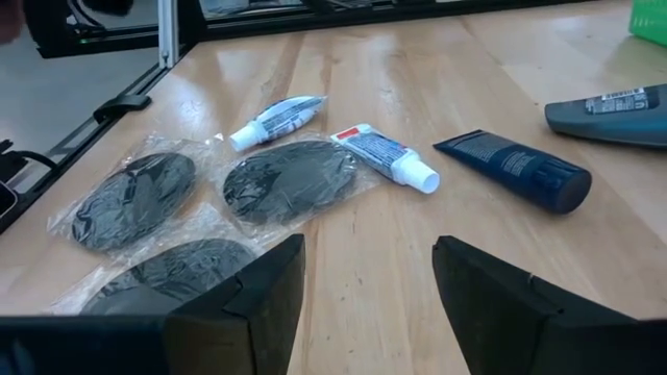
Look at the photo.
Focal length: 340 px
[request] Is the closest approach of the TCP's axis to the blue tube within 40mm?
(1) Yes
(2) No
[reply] 2
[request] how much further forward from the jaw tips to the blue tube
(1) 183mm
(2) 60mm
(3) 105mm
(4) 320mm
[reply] 3
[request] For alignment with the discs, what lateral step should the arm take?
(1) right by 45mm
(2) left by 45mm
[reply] 2
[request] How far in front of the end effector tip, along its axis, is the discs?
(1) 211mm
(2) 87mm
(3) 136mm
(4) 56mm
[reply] 3
